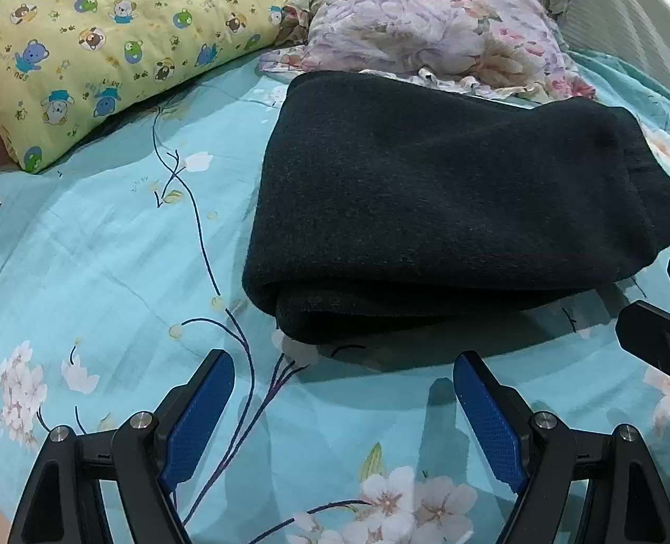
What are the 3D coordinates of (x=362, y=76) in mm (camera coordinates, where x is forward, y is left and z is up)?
(165, -15, 115)

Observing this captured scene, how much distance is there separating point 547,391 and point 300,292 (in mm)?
117

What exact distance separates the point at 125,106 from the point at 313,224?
12.17 inches

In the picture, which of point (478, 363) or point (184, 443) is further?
point (478, 363)

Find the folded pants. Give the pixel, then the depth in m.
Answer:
[434, 197], 0.114 m

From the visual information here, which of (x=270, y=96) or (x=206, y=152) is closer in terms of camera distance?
(x=206, y=152)

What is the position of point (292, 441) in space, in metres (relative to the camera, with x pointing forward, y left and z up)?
(0.112, 0.017, -0.065)

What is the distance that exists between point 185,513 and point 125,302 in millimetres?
114

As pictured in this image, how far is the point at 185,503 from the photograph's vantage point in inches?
3.61

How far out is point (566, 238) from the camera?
11.1cm

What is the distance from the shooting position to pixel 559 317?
0.139 m

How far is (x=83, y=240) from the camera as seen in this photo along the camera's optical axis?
174mm

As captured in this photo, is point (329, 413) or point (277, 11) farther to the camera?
point (277, 11)

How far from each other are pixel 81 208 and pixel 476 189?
257 millimetres

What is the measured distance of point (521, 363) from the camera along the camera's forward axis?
12.6cm

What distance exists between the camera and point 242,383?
0.418ft

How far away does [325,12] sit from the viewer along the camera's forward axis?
13.18 inches

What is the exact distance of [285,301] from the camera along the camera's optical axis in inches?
4.19
